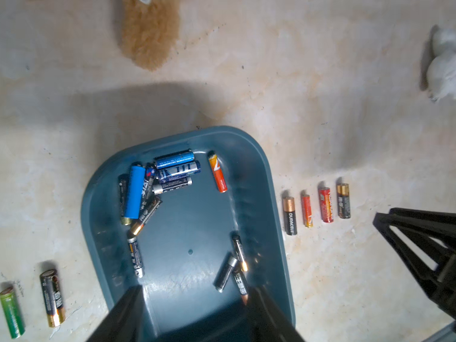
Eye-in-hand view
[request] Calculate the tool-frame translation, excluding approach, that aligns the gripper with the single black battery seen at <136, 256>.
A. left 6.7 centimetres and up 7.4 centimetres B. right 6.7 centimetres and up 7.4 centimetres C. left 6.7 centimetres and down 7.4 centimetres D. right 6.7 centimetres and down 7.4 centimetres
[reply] C. left 6.7 centimetres and down 7.4 centimetres
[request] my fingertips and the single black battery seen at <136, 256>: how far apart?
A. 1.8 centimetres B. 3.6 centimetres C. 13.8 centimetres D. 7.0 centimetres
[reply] C. 13.8 centimetres
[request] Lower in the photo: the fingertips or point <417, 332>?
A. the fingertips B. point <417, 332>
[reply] B. point <417, 332>
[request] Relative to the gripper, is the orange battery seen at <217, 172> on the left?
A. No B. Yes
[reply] A. No
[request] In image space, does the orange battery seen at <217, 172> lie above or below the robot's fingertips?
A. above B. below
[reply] A. above
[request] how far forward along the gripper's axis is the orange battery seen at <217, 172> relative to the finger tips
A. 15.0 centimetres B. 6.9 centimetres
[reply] A. 15.0 centimetres
